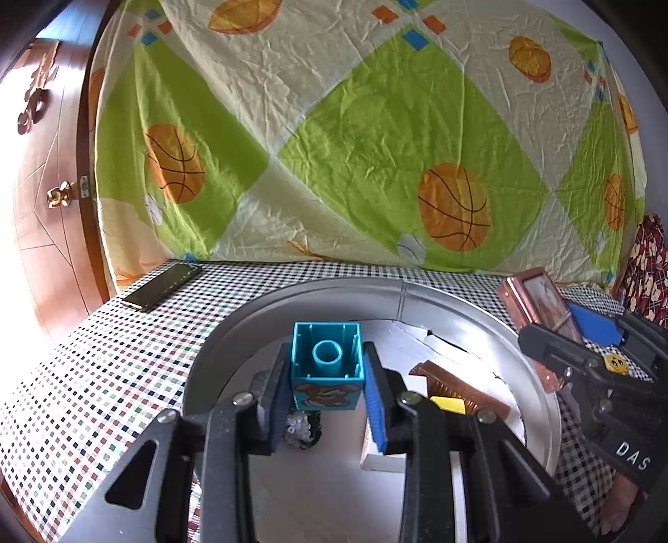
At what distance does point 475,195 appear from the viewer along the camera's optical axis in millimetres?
376

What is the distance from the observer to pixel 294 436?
14.8 cm

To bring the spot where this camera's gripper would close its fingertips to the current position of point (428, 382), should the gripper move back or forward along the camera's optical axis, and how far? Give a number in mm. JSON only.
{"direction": "forward", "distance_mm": 61}

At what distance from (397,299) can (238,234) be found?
0.310 metres

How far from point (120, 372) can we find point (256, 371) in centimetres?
16.2

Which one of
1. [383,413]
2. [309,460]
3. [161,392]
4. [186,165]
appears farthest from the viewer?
[186,165]

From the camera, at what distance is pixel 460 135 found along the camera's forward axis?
32.9 cm

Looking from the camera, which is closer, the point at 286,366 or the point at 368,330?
the point at 286,366

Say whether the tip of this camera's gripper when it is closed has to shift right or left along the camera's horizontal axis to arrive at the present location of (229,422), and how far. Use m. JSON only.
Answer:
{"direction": "left", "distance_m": 0.028}

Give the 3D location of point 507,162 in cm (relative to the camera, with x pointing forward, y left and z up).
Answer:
(33.8, -32.9, 22.4)

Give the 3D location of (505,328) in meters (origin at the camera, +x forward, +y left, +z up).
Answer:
(0.187, -0.161, -0.039)

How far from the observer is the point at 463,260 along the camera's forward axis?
447mm

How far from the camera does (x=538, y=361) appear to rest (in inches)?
3.72

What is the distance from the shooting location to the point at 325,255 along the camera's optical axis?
0.477 metres

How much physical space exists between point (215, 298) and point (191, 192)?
8.31 inches

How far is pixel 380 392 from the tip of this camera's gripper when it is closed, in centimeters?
5.2

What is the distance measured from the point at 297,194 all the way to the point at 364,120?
0.558 ft

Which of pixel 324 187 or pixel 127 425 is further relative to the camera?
pixel 324 187

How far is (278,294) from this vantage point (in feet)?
0.807

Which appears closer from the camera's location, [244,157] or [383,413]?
[383,413]

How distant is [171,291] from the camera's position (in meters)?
0.365

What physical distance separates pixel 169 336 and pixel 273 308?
0.149 meters

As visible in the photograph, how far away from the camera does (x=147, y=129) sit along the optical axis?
32.6 cm

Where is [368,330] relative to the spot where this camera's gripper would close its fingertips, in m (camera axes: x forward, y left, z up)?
(0.154, -0.048, -0.016)

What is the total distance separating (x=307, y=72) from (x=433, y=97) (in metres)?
0.206

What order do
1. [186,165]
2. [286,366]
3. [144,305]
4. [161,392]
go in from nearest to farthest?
[286,366] < [161,392] < [144,305] < [186,165]

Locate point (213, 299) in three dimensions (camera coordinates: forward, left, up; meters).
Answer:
(0.353, 0.167, -0.021)
